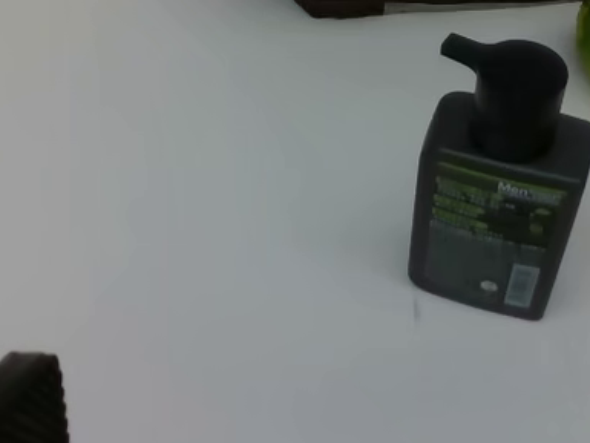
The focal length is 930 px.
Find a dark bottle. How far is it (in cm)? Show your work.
Position in the image: (506, 160)
Endpoints: (420, 159), (582, 190)
Span in the image = sqrt((582 - 420)^2 + (190 - 159)^2) = 165 px
Real span: about 6.1 cm
Distance from the camera = focal length * real span / span in the image = 930 * 6.1 / 165 = 34.4 cm
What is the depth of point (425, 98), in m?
0.500
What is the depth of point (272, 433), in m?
0.379
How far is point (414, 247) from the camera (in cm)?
40.3
